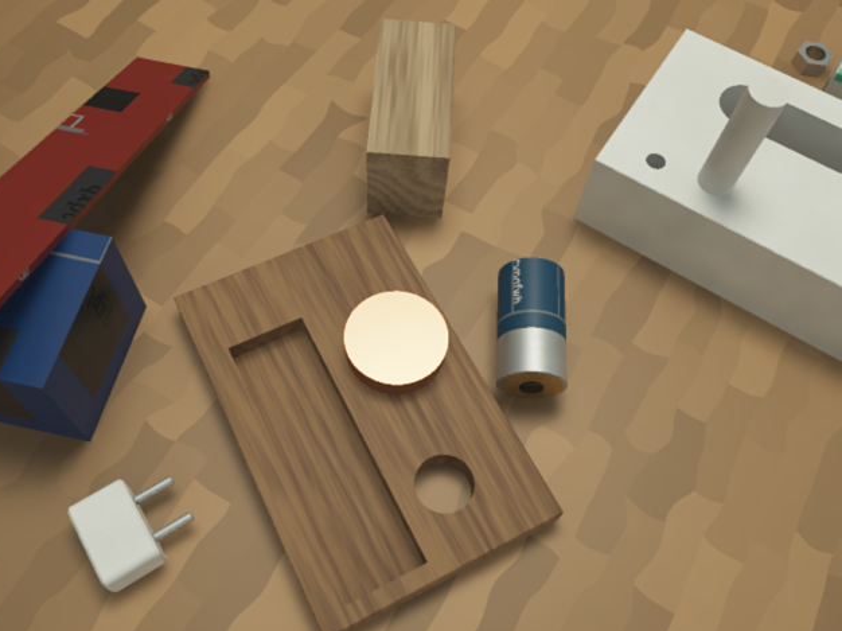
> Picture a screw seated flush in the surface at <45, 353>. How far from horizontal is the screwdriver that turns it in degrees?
Approx. 90 deg
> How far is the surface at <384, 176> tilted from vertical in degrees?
Approx. 0 deg
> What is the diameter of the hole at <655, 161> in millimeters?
Approx. 10 mm
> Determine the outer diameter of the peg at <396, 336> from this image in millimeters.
Approx. 48 mm
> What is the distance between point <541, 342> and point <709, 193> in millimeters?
Approx. 114 mm
